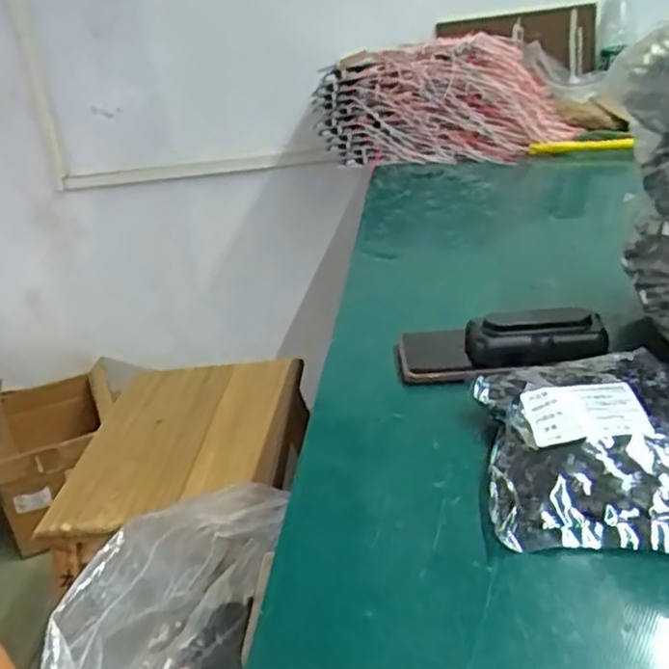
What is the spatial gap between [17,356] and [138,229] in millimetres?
467

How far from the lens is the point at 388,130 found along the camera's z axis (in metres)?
1.16

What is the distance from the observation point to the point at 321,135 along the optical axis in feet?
3.98

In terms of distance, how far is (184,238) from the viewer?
1.57 m

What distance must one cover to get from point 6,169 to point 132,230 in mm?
301

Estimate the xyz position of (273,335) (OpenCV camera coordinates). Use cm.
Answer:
(-14.0, 0.3, 161.2)

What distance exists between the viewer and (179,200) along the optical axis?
1.52 metres

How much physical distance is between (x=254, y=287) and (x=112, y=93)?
496 mm

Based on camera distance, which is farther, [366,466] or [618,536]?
[366,466]

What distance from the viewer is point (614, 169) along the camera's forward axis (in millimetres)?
1066

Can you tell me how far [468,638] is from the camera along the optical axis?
340mm

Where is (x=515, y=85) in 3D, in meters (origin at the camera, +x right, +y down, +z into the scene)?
(0.283, -0.390, 1.102)

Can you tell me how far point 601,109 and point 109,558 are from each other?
92.3 centimetres

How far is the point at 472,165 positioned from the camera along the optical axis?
1.10 meters

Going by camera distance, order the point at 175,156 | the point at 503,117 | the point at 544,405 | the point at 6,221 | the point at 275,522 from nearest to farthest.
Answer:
the point at 544,405 → the point at 275,522 → the point at 503,117 → the point at 175,156 → the point at 6,221

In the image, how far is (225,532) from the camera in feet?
2.44

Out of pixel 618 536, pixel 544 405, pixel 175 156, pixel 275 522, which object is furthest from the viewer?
pixel 175 156

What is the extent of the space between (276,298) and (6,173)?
66.1 cm

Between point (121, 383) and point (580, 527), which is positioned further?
point (121, 383)

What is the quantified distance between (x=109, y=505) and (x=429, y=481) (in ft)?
1.58

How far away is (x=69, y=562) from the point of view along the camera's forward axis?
79.0 cm

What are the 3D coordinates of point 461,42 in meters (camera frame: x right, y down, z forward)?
(0.201, -0.463, 1.118)
